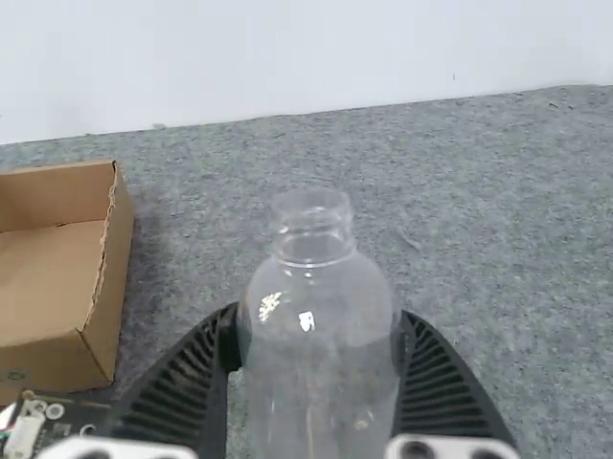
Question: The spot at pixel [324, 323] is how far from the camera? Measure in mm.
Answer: Estimated at 112 millimeters.

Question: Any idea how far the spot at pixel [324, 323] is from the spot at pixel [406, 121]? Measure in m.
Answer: Approximately 0.359 meters.

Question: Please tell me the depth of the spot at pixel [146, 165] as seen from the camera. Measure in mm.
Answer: Somewhere near 379 millimeters.

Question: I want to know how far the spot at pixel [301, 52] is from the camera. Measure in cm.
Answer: 41.4 centimeters.

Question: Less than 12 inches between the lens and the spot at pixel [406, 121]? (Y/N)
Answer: N

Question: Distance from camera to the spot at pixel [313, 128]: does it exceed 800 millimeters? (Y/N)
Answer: N

